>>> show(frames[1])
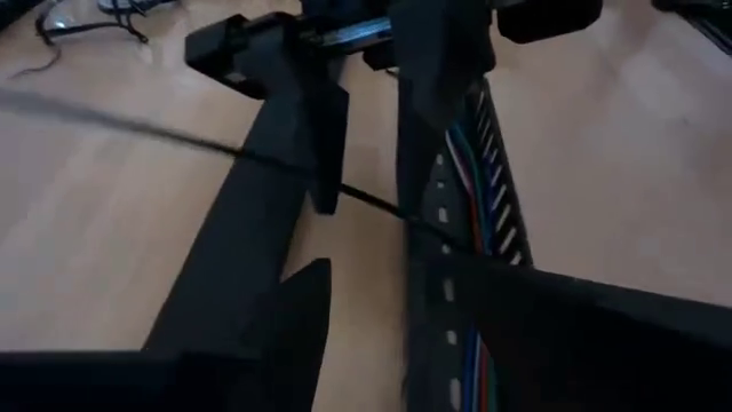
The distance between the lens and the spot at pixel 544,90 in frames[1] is 30.7 cm.
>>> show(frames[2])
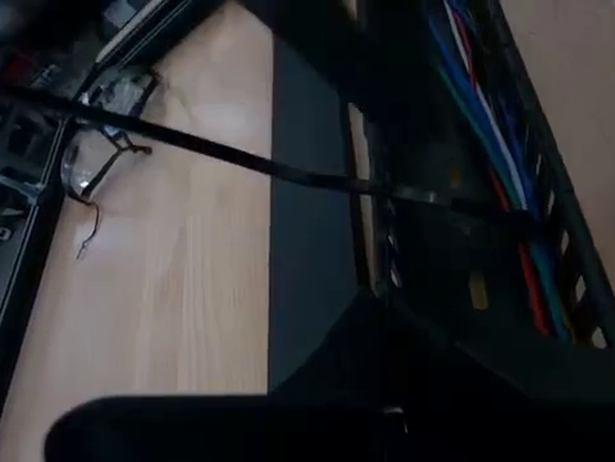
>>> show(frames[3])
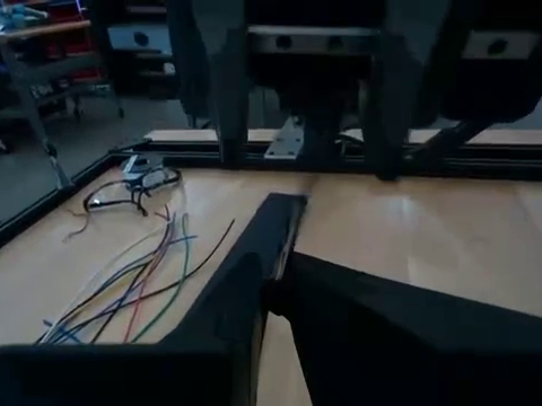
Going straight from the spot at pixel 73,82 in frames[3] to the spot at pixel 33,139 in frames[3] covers 70.8 cm.
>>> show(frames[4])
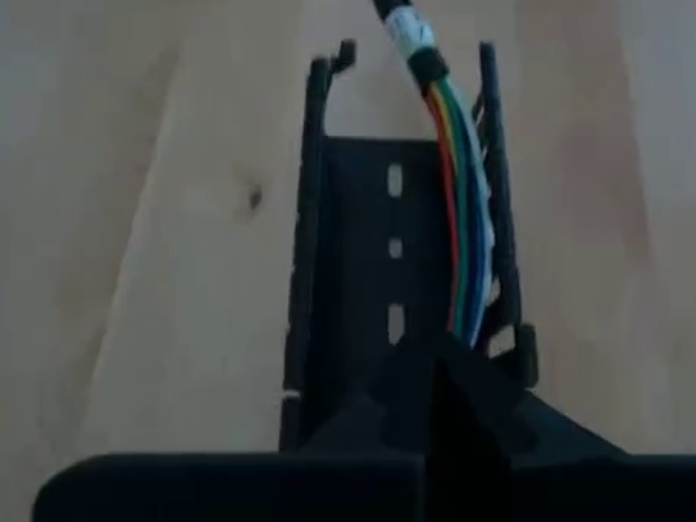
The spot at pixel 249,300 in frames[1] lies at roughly 17.7 cm from the camera.
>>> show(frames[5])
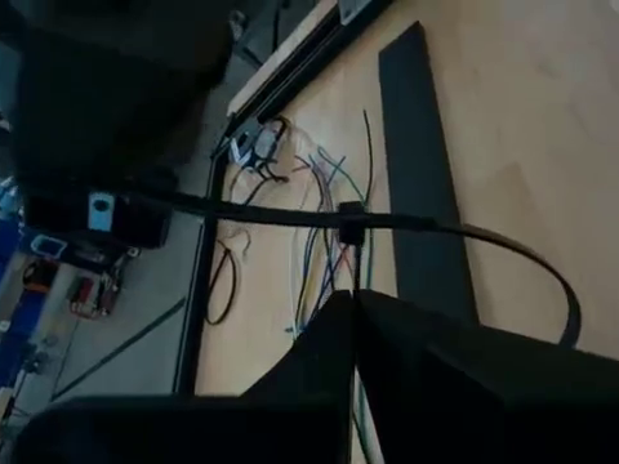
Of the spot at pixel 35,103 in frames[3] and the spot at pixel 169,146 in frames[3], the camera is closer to the spot at pixel 169,146 in frames[3].
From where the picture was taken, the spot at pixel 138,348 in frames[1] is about 16.9 cm away.
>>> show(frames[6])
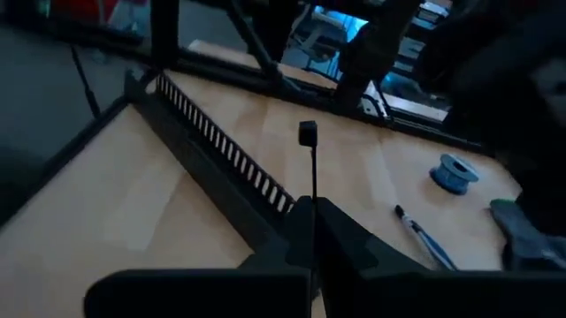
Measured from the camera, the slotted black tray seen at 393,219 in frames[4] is 14.3 cm away.
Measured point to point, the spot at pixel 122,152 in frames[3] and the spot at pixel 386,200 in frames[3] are 44.2 cm apart.
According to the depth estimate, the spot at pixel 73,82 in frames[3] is 358.3 cm from the camera.
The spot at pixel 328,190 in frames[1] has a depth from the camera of 15.2 cm.
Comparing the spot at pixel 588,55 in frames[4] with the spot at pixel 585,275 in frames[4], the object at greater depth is the spot at pixel 588,55 in frames[4].
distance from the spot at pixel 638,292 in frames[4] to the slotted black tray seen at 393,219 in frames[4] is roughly 9.2 cm
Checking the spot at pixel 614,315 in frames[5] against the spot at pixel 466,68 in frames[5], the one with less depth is the spot at pixel 614,315 in frames[5].
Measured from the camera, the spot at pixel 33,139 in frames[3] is 339.2 cm away.
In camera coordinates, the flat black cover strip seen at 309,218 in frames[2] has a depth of 20.0 cm.
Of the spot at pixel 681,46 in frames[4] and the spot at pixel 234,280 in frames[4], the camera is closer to the spot at pixel 234,280 in frames[4].
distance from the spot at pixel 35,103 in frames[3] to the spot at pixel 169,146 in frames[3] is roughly 314.1 cm
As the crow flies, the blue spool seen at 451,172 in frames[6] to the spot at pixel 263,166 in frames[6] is 31.1 cm.
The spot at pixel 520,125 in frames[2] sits 12.7 cm from the camera.
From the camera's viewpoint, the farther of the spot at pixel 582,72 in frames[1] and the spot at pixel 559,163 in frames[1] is the spot at pixel 582,72 in frames[1].
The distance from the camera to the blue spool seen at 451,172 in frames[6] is 47.0 cm.
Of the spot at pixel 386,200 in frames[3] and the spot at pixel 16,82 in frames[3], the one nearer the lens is the spot at pixel 386,200 in frames[3].
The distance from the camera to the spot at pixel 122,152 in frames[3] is 62.4 cm.
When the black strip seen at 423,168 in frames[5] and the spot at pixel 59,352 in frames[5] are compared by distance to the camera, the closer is the black strip seen at 423,168 in frames[5].
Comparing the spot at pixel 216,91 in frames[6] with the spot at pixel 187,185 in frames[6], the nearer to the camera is the spot at pixel 187,185 in frames[6].
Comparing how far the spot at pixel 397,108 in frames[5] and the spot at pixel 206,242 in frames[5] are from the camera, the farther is the spot at pixel 206,242 in frames[5].
